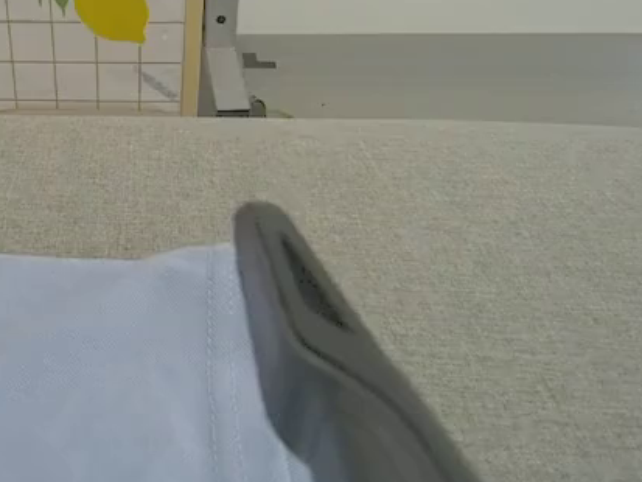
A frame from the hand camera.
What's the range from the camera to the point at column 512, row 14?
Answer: 1085 millimeters
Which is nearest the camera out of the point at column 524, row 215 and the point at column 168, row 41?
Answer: the point at column 524, row 215
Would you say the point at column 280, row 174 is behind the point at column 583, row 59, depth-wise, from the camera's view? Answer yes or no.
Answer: no
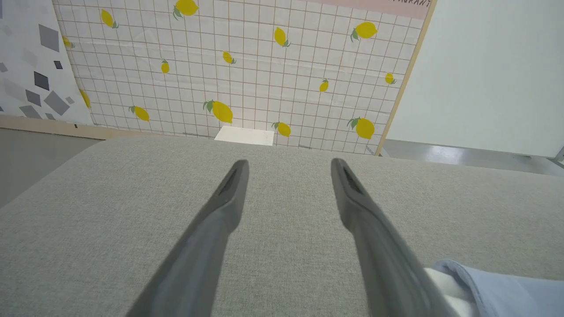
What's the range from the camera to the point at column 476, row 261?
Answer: 217 millimeters
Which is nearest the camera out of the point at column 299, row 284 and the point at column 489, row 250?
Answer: the point at column 299, row 284
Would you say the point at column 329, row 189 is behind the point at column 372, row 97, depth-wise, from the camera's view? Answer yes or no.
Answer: no
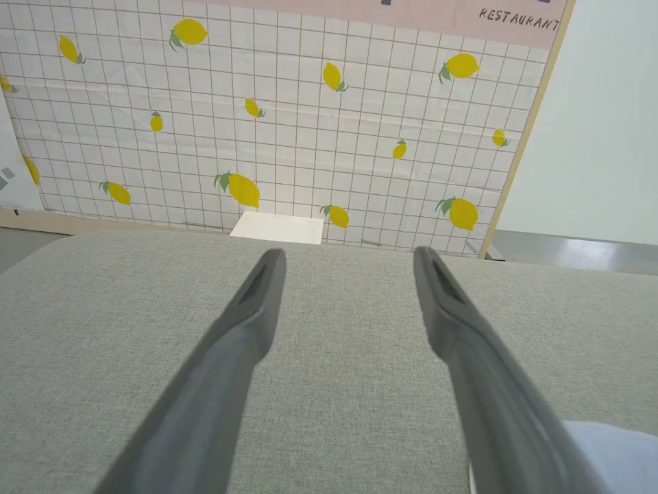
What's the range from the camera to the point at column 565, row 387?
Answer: 245 millimeters
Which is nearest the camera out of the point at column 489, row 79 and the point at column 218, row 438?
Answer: the point at column 218, row 438
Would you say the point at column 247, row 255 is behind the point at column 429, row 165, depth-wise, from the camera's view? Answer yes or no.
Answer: no
